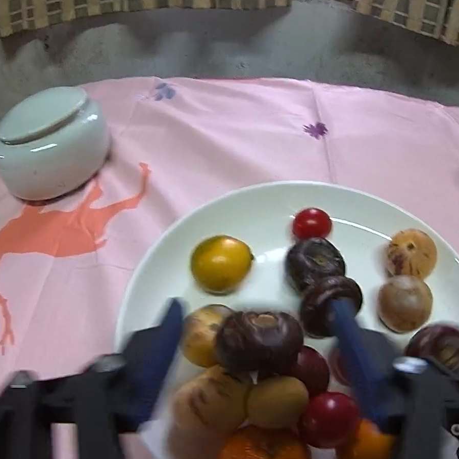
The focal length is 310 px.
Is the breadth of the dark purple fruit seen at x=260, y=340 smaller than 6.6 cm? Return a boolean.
True
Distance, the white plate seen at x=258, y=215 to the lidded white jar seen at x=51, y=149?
Approx. 20.4 cm
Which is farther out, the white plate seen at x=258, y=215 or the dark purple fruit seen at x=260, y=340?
The white plate
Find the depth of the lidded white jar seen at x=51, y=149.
Approx. 24.3 cm
